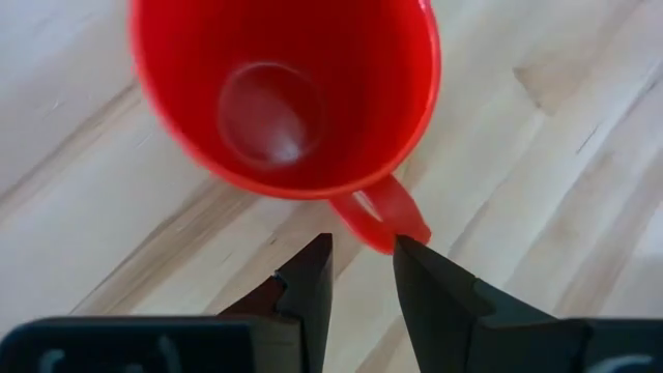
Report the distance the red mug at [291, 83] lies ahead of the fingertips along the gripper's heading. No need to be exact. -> 8 centimeters.
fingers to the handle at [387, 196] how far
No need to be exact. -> That's about 2 centimeters.
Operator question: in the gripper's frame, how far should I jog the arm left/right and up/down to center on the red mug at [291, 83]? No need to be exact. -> Move 3 centimeters left and 5 centimeters up.
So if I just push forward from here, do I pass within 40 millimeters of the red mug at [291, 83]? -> No.
